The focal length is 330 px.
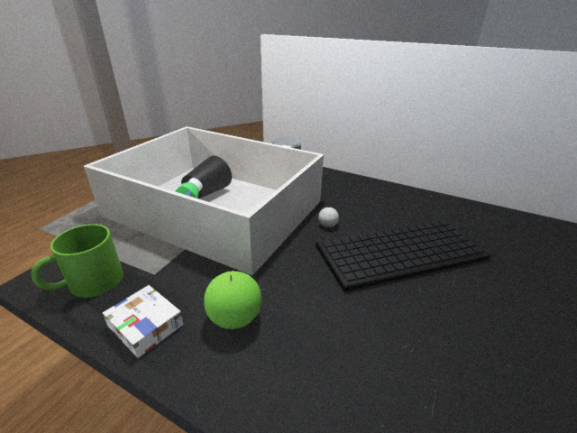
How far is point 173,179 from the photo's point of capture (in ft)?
2.929

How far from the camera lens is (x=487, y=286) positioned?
0.570 m

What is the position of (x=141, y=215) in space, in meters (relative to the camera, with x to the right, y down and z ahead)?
(-0.289, -0.003, 0.658)

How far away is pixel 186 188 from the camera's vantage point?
2.253 ft

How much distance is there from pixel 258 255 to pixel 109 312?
23.9cm

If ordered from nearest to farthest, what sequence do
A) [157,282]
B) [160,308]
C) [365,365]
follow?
[365,365]
[160,308]
[157,282]

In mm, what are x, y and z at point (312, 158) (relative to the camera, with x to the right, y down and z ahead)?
(54, -132, 754)

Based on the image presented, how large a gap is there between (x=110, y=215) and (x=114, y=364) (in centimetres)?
37.5

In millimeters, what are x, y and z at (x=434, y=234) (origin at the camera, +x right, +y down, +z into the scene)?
(295, 36, 674)

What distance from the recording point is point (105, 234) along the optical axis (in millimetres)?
561

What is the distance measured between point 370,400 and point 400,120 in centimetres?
76.6

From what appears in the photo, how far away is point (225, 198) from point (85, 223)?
304 millimetres

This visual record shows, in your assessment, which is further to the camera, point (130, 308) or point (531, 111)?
point (531, 111)

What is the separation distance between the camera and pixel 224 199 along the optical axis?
0.802m

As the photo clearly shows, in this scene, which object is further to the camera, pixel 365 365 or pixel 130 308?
pixel 130 308

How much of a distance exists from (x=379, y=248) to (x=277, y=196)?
217 mm

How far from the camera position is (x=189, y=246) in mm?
632

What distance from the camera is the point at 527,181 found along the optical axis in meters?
0.867

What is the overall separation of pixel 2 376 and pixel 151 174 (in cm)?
86.2

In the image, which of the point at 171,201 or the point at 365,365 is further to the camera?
the point at 171,201

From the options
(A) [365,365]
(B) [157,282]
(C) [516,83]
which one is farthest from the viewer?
(C) [516,83]

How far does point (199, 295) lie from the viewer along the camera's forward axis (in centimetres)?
54.3

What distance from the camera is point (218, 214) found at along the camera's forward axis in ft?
1.801
